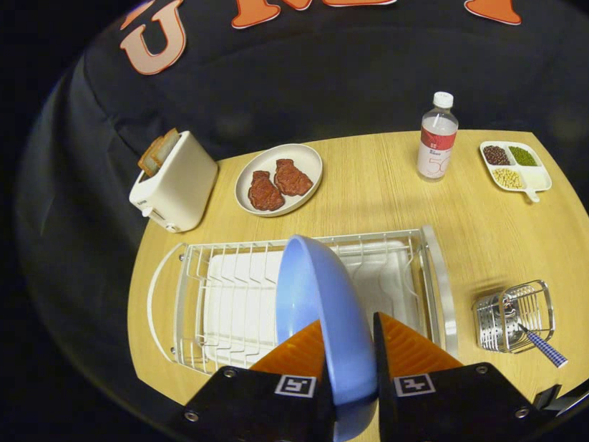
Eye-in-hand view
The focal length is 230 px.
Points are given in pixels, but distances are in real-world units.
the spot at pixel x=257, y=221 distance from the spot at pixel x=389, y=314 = 29 centimetres
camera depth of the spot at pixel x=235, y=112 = 54 centimetres
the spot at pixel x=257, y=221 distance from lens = 44 centimetres
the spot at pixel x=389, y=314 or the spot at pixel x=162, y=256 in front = the spot at pixel x=389, y=314
